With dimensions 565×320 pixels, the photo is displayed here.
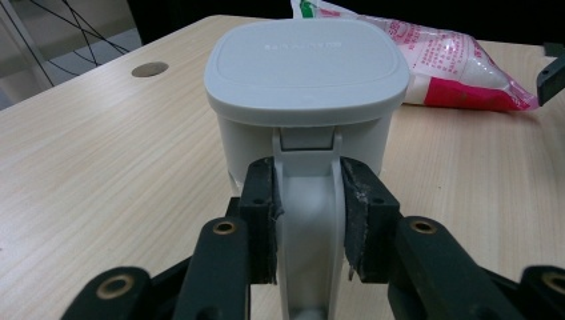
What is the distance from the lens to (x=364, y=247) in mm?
78

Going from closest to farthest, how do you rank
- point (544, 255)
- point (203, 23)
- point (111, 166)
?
point (544, 255), point (111, 166), point (203, 23)

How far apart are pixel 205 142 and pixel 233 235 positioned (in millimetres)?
207

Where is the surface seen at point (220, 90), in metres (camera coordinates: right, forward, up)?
(-0.019, 0.089, 0.022)

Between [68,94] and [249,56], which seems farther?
[68,94]

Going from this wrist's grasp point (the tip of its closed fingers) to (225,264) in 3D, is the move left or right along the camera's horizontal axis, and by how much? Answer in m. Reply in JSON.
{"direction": "left", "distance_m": 0.021}

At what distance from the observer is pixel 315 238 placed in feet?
0.296

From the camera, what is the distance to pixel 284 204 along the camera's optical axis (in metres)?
0.089

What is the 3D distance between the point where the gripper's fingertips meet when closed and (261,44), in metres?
0.056

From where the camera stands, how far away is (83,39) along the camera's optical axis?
134.9cm

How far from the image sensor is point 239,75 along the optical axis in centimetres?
9.3

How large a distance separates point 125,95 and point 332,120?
333mm

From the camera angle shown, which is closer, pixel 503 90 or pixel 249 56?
pixel 249 56

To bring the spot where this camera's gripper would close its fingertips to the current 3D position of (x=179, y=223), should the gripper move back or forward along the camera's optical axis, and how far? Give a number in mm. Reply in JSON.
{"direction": "forward", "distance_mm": 82}

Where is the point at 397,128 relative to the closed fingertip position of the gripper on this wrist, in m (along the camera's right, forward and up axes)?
(0.096, 0.153, 0.037)

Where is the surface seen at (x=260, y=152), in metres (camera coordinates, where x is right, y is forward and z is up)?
(-0.008, 0.103, 0.003)

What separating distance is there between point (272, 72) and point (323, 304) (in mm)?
82

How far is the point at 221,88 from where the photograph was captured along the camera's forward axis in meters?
0.089

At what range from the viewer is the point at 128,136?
276 millimetres

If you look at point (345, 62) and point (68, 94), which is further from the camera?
point (68, 94)

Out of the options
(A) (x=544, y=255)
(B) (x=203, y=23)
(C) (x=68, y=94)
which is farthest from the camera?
(B) (x=203, y=23)

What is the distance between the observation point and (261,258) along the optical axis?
0.255ft

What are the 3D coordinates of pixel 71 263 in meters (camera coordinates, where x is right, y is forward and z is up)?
(-0.130, 0.177, -0.063)

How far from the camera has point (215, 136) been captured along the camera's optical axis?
0.269 metres

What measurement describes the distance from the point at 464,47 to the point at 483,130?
0.250 ft

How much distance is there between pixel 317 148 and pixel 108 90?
1.165ft

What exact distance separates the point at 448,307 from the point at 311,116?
5.4cm
